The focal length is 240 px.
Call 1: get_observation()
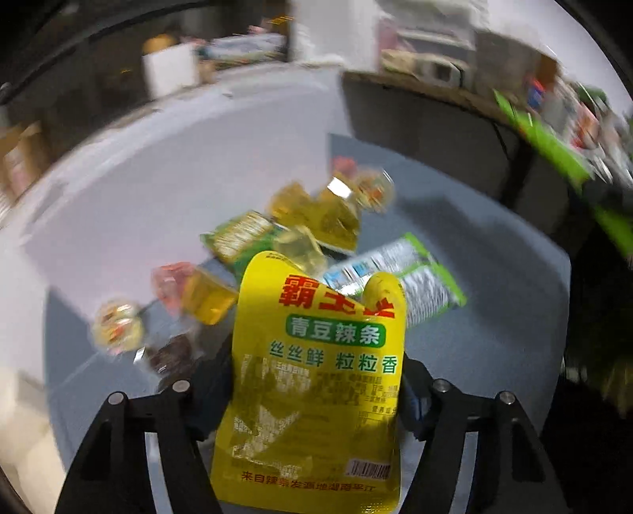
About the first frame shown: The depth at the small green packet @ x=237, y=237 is 188 millimeters.
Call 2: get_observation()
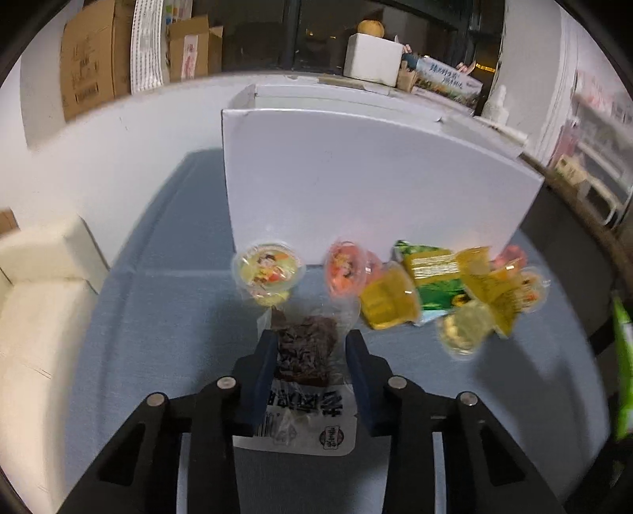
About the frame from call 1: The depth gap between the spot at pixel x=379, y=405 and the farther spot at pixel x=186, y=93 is 255 millimeters.
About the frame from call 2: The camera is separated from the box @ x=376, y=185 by 145 millimeters.
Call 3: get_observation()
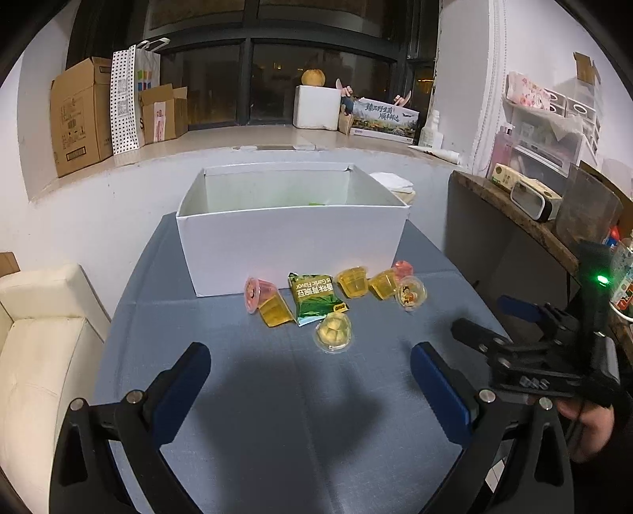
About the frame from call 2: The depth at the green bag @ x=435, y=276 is 173 millimeters.
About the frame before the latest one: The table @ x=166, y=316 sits 150 millimeters from the camera.
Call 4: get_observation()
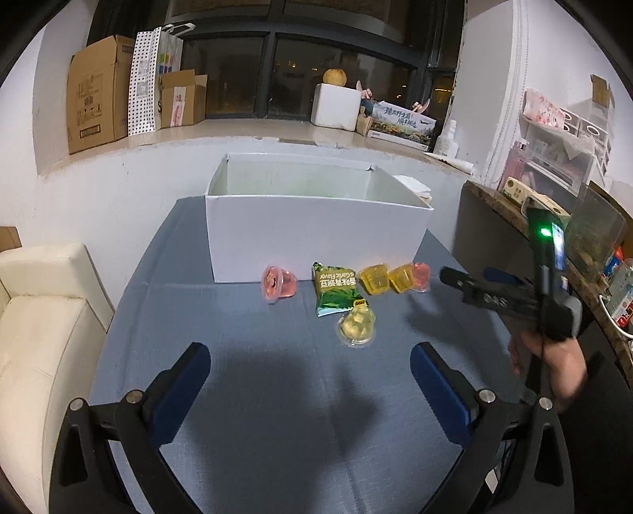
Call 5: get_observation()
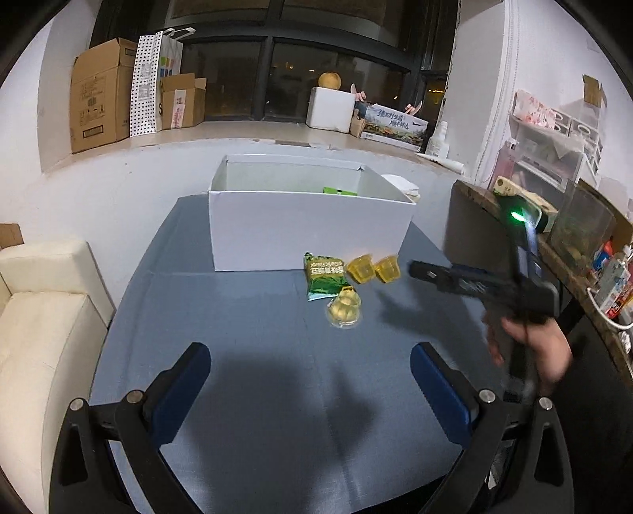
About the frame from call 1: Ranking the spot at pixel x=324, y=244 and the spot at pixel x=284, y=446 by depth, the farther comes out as the spot at pixel x=324, y=244.
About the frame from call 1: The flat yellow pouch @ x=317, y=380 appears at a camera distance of 93 millimeters.
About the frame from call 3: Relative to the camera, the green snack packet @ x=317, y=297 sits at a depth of 297 millimeters.
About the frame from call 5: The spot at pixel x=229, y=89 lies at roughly 800 millimeters from the camera.
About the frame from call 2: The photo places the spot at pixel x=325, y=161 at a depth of 129 millimeters.
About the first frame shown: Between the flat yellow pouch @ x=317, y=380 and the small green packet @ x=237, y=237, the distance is 134 millimeters.
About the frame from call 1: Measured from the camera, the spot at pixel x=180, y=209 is 162 millimeters away.
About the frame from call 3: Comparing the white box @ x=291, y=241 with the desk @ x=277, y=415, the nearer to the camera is the desk.
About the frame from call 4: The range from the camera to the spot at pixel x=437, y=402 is 78 millimeters.
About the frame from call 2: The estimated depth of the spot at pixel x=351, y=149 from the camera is 124 millimeters.
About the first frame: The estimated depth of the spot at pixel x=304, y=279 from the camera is 111 millimeters.
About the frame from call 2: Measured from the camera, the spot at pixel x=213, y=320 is 154 millimeters away.
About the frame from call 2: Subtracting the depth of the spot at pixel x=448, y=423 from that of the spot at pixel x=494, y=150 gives 142 millimeters.
